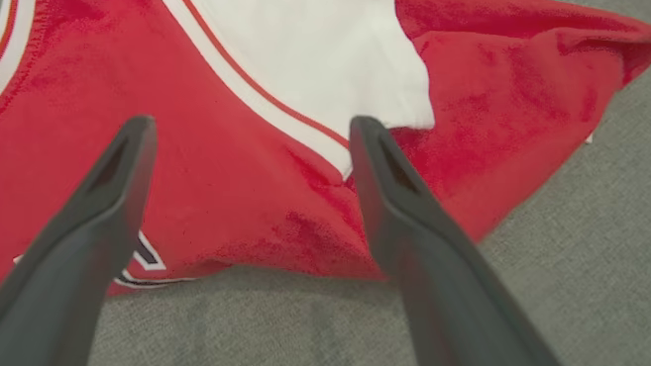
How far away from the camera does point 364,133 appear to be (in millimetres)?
98

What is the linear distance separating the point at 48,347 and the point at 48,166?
143 millimetres

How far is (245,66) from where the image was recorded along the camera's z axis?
217 millimetres

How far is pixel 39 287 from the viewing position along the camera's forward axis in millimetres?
64

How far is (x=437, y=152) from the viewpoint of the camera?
0.761 ft

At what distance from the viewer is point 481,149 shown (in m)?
0.234

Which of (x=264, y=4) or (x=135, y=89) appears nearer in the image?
(x=135, y=89)

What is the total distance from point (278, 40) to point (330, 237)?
0.102 meters

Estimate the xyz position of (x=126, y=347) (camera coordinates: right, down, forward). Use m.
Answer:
(-0.076, 0.063, 0.185)

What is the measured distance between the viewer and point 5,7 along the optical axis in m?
0.191

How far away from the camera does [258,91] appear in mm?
212

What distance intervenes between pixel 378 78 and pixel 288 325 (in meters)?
0.112

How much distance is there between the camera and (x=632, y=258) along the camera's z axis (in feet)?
0.828

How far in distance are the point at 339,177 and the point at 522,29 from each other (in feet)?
0.452

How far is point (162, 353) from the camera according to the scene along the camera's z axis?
18.8cm

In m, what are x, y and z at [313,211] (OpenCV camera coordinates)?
(-0.005, 0.010, 0.179)

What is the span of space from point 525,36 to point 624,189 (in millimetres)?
89

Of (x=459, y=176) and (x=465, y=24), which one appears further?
(x=465, y=24)

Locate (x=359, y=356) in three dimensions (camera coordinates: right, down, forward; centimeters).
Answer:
(1.2, 6.7, 20.5)

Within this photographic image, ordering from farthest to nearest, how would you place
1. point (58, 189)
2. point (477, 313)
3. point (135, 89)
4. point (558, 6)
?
point (558, 6), point (135, 89), point (58, 189), point (477, 313)

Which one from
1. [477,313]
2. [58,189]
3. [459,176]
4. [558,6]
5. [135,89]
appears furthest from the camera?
[558,6]

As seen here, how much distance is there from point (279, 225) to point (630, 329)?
0.165 meters

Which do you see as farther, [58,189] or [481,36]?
[481,36]
